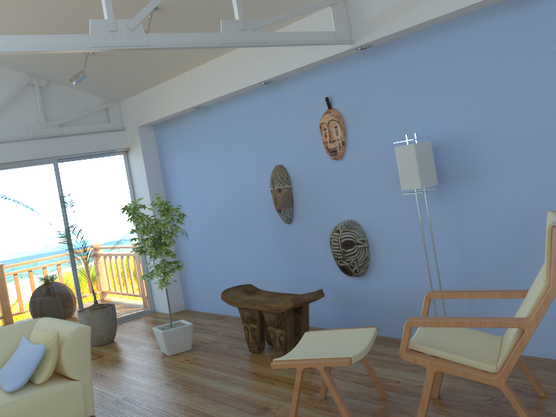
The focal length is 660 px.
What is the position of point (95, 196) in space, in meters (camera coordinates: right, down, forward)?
(-2.12, -0.14, 7.67)

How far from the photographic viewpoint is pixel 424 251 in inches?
188

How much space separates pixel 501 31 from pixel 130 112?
4775mm

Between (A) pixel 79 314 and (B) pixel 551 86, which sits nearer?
(B) pixel 551 86

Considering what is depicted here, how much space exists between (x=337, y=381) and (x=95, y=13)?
3516 millimetres

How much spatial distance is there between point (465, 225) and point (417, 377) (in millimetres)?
1049

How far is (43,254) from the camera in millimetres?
7219

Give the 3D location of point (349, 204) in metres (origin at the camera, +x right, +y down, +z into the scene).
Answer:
(0.58, -0.03, 5.30)

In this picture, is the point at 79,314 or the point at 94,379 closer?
the point at 94,379

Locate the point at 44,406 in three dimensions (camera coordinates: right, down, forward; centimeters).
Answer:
(-144, 121, 407)

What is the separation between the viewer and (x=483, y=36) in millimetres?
4106

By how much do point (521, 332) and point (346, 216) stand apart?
239cm

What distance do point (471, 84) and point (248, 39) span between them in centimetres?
145

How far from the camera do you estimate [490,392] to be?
3.77m

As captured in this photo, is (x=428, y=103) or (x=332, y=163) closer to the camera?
(x=428, y=103)

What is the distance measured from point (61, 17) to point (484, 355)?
4365mm

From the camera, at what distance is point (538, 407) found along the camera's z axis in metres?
3.46

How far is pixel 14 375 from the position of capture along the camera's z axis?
411 cm

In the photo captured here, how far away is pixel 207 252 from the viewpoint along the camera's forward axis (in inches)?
283

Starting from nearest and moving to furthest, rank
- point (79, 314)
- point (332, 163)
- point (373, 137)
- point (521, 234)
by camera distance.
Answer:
1. point (521, 234)
2. point (373, 137)
3. point (332, 163)
4. point (79, 314)

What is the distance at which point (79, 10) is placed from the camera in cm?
541

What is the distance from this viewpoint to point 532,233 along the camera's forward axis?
4078 mm

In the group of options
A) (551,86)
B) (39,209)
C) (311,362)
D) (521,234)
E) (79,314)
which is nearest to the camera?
(311,362)
